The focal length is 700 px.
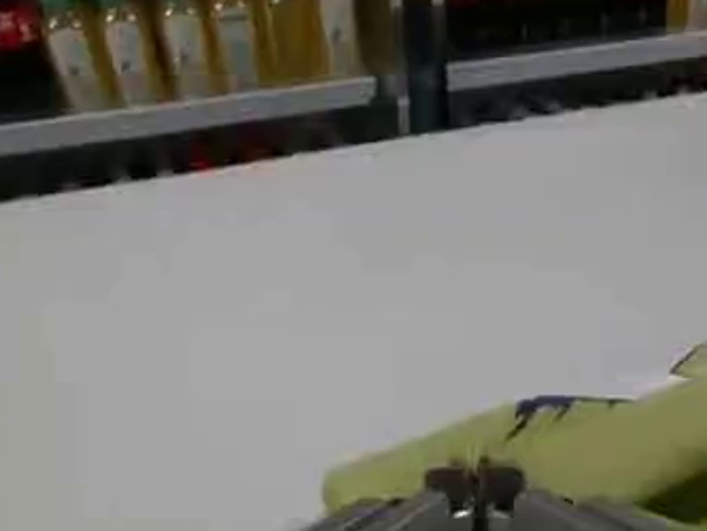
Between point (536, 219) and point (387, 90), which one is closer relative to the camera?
point (536, 219)

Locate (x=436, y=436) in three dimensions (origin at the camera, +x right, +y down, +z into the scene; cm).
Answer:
(3.2, 6.5, 26.0)

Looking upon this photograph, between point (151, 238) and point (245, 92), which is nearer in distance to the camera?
point (151, 238)

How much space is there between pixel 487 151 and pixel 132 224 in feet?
0.873

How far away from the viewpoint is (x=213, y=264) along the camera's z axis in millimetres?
422

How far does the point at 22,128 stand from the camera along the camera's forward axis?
996 millimetres

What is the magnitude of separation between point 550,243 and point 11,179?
1.072 meters

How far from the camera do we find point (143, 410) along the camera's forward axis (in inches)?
11.98

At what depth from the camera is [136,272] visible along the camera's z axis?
420 mm

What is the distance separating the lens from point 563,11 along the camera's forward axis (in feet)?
3.703

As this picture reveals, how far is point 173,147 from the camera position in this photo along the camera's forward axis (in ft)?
4.022

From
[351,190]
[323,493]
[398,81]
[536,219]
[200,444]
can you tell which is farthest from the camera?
[398,81]

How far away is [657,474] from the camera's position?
8.06 inches

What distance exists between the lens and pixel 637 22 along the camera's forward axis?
1.169 meters

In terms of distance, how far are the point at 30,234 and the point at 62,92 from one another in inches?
24.14

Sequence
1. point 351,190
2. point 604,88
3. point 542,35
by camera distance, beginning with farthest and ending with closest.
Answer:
1. point 604,88
2. point 542,35
3. point 351,190

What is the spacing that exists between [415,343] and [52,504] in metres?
0.161

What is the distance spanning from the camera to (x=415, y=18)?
0.968 metres

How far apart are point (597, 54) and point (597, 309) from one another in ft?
3.016

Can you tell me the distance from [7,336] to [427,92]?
75.5 cm

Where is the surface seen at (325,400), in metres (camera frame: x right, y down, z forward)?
(-0.011, 0.057, 0.296)

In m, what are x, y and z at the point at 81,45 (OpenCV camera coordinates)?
(-0.358, -0.292, 0.996)

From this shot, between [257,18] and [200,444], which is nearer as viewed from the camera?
[200,444]
